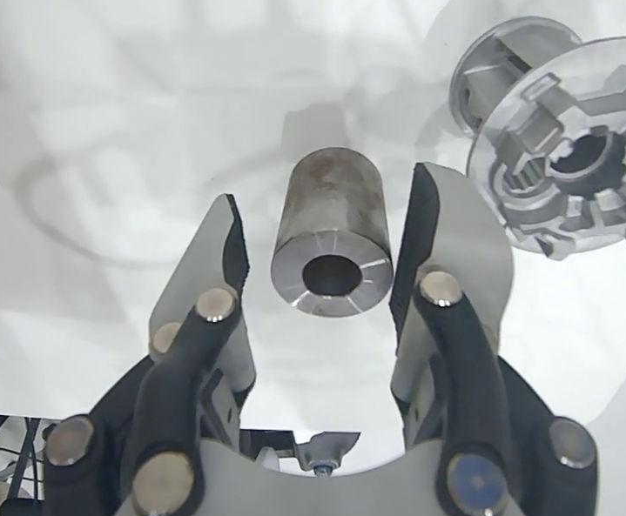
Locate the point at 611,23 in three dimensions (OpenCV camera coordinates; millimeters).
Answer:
(95, -72, 116)

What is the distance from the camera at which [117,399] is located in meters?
0.083

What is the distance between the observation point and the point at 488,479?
61 mm

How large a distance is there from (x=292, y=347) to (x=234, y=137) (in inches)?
5.04

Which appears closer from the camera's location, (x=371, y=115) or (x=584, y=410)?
(x=371, y=115)

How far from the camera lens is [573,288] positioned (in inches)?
7.75

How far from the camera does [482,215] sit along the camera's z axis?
3.85 inches

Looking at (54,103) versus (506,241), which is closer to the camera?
(506,241)

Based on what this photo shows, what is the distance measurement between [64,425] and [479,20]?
143 mm

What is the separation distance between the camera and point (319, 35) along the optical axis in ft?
0.417

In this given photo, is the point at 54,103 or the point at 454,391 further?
the point at 54,103

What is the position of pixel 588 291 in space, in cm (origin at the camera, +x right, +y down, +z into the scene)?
(12.9, 1.9, 19.8)

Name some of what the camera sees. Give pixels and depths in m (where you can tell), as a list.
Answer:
- cast metal hub (580, 144)
- short steel cylinder (332, 241): 0.116 m

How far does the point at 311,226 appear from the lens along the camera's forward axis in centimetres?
11.7

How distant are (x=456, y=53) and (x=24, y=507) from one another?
4.192 feet

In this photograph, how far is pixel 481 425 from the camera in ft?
0.223

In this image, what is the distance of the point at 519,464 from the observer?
0.070 meters

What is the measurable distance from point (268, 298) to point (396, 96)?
0.392 feet
